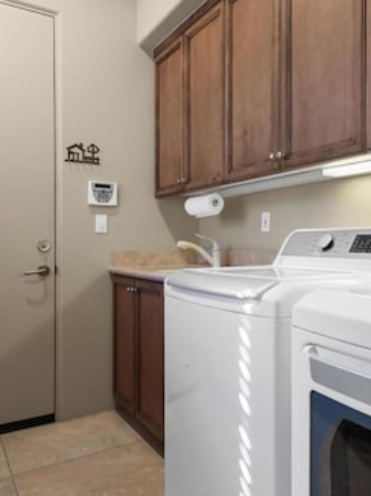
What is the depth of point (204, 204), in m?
2.49
